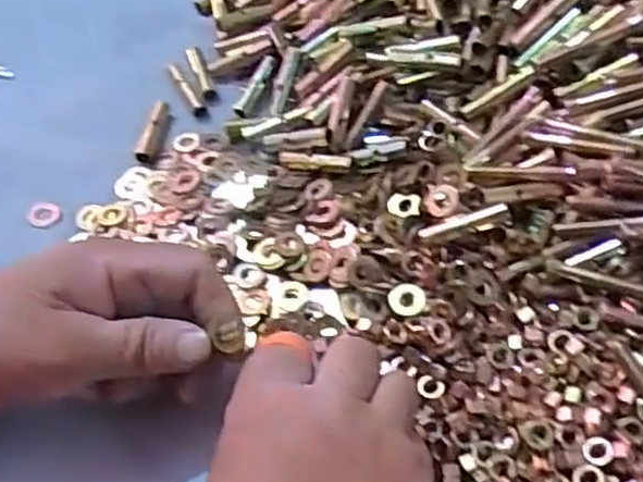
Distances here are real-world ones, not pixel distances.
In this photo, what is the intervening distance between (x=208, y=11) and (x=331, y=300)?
25.3 cm

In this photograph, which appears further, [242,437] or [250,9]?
[250,9]

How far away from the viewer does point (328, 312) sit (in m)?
0.36

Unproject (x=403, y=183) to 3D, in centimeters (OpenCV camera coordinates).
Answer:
(4.4, -3.0, 38.3)

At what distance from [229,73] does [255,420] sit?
0.28 m

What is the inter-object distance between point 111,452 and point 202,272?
0.300ft

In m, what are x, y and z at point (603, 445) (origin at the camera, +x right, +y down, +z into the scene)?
(0.115, 0.084, 0.282)

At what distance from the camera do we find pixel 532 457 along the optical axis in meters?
0.29

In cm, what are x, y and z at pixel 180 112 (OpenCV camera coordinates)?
(-8.3, -7.6, 46.4)

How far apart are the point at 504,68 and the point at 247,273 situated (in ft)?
0.58

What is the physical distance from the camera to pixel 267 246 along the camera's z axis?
1.262 feet

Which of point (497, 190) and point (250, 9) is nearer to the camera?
point (497, 190)

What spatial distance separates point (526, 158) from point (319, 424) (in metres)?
0.19

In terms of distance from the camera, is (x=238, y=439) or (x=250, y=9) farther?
(x=250, y=9)

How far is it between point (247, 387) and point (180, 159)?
0.20m

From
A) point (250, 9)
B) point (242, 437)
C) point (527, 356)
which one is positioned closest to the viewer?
point (242, 437)

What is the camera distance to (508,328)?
339 millimetres

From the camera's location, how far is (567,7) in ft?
1.28

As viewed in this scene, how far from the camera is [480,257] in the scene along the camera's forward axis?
0.34 m

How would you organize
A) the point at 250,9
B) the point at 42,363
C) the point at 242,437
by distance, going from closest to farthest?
the point at 242,437, the point at 42,363, the point at 250,9

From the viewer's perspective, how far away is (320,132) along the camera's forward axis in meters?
0.41

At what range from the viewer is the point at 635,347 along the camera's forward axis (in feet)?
1.02

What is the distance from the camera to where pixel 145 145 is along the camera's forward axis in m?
0.44
